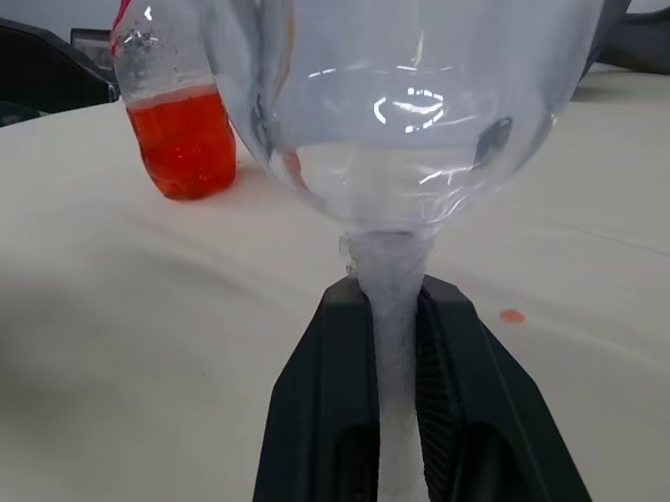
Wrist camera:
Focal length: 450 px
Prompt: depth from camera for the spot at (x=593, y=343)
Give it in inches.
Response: 7.2 inches

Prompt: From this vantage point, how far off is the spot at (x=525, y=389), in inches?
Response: 2.5 inches

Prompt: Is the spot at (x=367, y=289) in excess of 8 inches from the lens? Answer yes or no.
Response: No

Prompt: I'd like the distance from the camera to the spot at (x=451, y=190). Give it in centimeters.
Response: 9.4 centimeters

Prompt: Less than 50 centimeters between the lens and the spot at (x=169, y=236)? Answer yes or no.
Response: Yes

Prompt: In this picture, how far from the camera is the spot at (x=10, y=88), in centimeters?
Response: 16.0 centimeters

